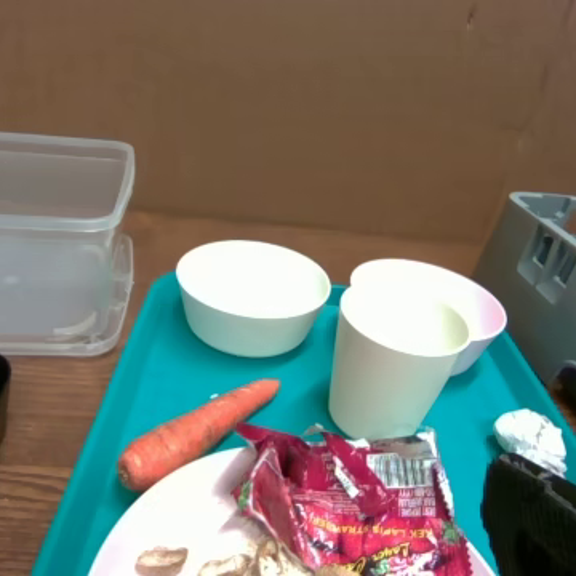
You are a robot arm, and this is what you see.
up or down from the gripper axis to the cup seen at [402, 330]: Down.
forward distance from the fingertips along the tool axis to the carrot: 15.1 cm.
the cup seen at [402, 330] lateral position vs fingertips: 10.7 cm to the right.
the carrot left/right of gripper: Left.
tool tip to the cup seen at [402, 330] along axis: 22.0 cm.
